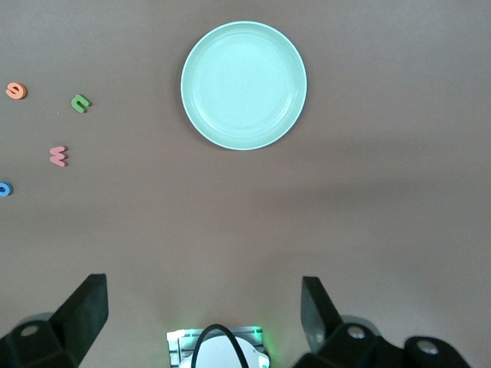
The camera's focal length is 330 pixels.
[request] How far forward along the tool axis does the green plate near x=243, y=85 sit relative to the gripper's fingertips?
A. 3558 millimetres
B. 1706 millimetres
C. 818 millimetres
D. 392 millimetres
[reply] D.
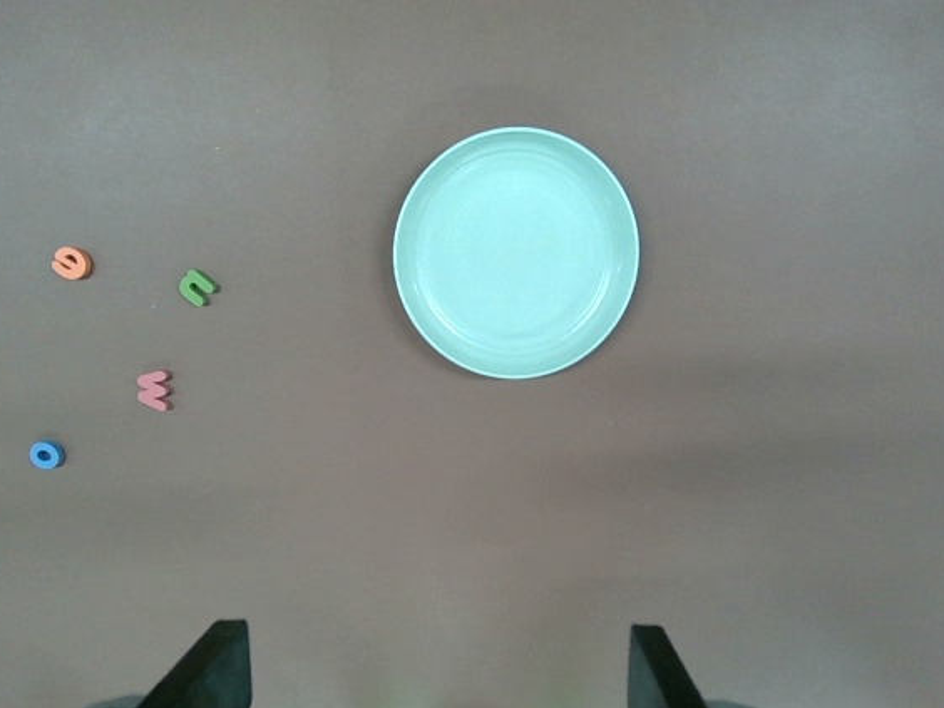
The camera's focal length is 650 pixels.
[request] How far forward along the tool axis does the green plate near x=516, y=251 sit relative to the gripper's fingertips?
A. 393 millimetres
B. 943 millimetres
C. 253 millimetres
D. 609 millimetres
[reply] A.
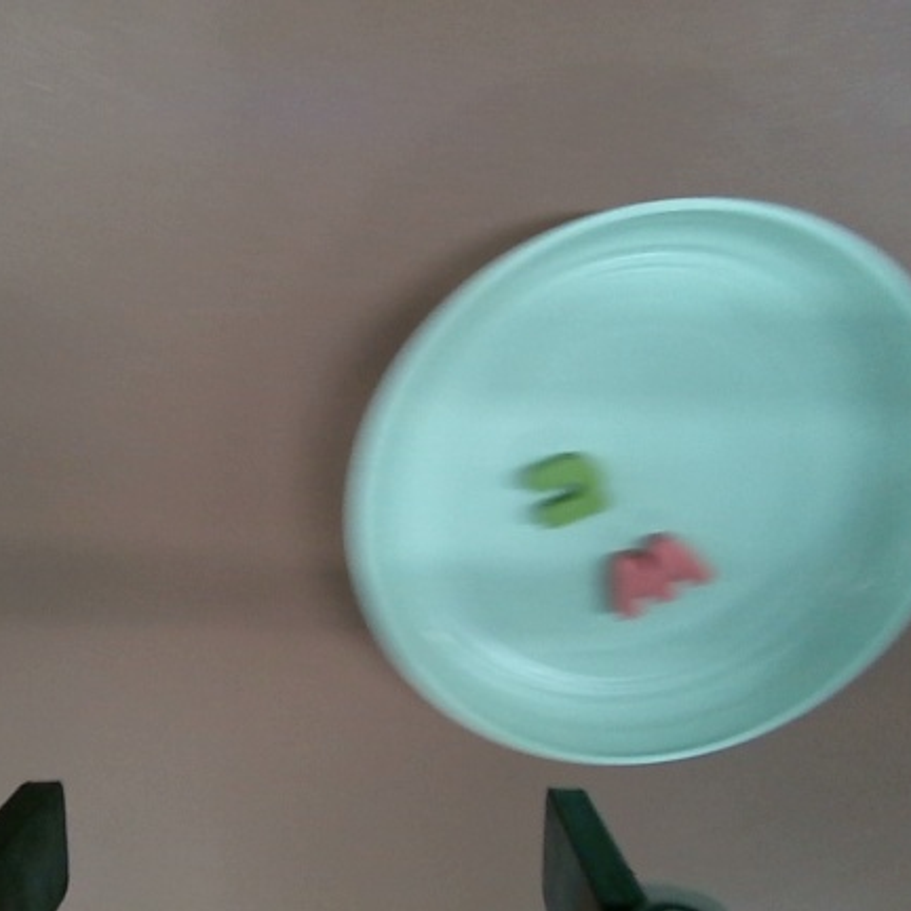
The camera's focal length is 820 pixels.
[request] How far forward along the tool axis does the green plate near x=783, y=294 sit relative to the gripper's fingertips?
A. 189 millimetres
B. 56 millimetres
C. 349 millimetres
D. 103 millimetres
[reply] D.
